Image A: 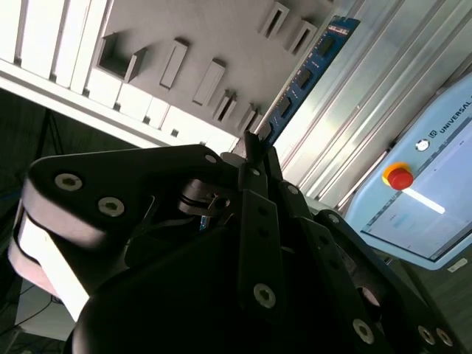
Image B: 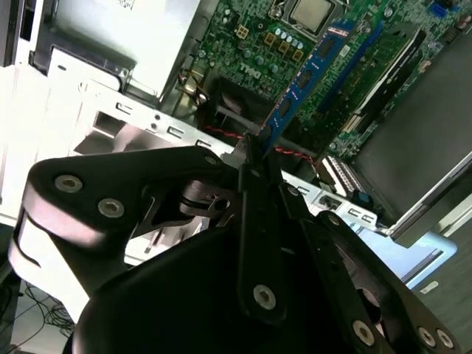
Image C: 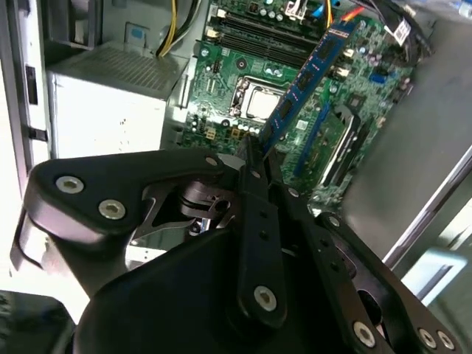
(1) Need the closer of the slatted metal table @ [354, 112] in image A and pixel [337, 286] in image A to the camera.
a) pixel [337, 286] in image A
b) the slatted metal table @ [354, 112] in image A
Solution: a
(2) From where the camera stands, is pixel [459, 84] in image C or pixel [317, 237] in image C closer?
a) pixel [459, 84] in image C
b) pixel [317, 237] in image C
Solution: b
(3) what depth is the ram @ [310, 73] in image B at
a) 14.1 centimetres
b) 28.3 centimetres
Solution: a
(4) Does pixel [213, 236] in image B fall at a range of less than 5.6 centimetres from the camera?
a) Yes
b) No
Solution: b
